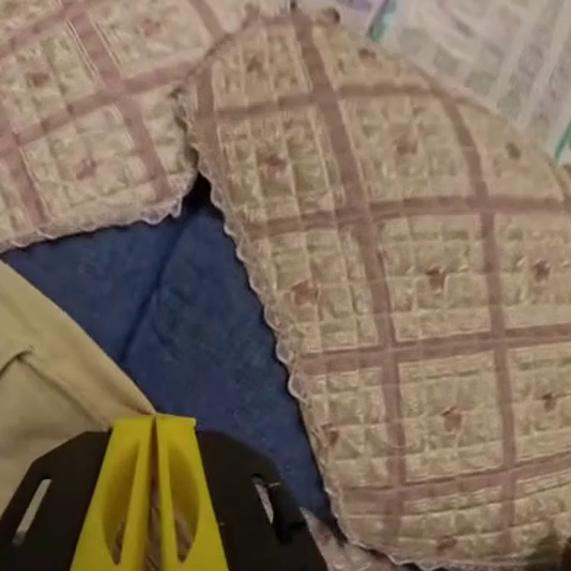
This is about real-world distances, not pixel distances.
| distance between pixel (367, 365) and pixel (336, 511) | 19.2 cm |
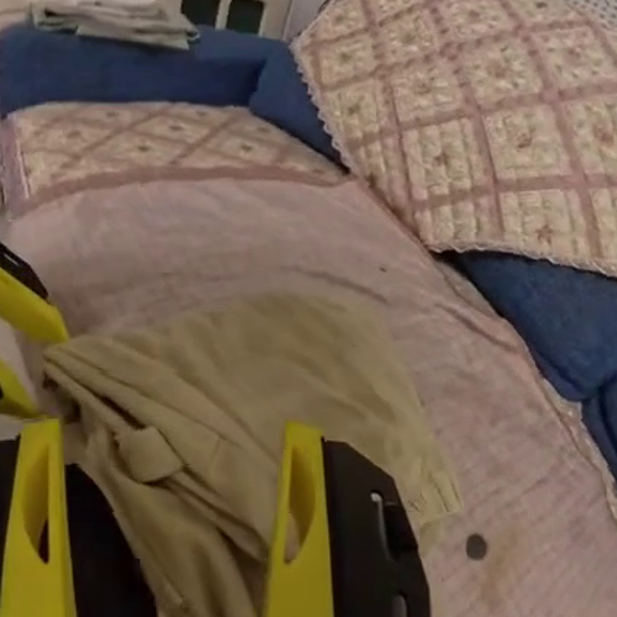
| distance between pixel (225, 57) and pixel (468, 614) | 127.9 cm |
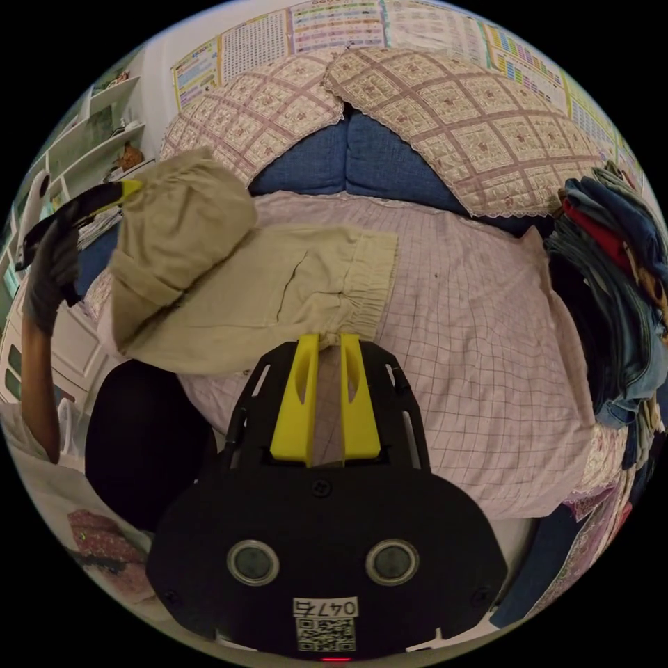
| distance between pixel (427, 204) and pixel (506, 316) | 44.8 cm |
